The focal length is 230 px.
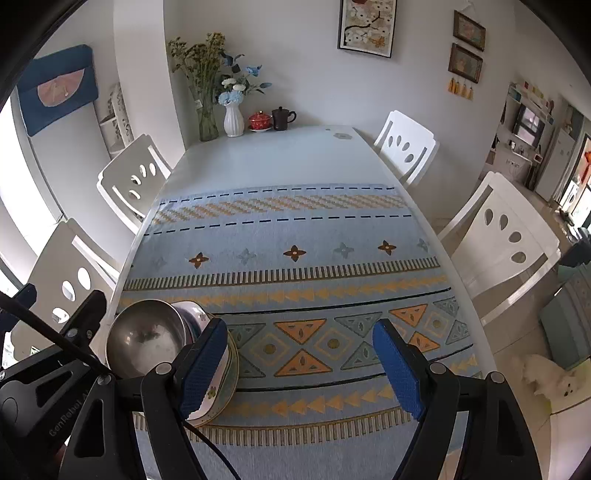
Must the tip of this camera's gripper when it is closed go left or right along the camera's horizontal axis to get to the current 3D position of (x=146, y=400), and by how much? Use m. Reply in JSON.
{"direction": "left", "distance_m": 0.054}

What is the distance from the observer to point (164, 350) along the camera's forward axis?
23.3cm

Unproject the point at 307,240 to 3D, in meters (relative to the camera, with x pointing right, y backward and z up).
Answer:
(0.020, -0.475, 0.045)

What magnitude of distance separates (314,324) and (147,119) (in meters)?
1.004

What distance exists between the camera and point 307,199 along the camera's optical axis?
1.856ft

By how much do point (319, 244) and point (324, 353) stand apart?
0.224 meters

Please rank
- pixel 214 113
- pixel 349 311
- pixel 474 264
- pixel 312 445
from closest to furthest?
pixel 312 445 → pixel 349 311 → pixel 474 264 → pixel 214 113

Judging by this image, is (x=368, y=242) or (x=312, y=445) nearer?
(x=312, y=445)

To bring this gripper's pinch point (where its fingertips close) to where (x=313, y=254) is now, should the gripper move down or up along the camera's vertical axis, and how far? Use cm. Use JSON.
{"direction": "up", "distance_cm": 5.3}

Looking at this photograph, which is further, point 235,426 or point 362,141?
point 362,141

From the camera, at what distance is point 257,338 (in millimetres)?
344

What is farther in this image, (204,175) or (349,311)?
(204,175)

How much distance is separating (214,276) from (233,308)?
8.4cm

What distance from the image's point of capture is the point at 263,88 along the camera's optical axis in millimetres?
790

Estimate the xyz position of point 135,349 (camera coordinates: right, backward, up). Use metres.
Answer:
(-0.206, -0.219, -0.110)

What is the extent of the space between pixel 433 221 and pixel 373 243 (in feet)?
4.777

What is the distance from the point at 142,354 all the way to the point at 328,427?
26.7 centimetres

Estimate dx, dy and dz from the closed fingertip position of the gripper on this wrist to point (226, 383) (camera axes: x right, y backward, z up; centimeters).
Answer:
(-9.5, -12.9, -12.3)

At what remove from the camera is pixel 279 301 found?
38.6 centimetres

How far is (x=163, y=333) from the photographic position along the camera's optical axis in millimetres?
237

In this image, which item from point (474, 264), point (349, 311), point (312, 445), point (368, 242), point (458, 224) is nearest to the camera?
point (312, 445)

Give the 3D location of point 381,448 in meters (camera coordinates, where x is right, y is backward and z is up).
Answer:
(0.118, -0.228, -0.267)

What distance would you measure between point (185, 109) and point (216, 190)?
0.535 meters

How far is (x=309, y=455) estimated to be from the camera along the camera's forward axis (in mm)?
229

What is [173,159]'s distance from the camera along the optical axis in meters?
0.837

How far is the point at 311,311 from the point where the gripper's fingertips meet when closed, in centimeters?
25.0

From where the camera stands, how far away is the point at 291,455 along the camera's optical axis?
22.9 centimetres
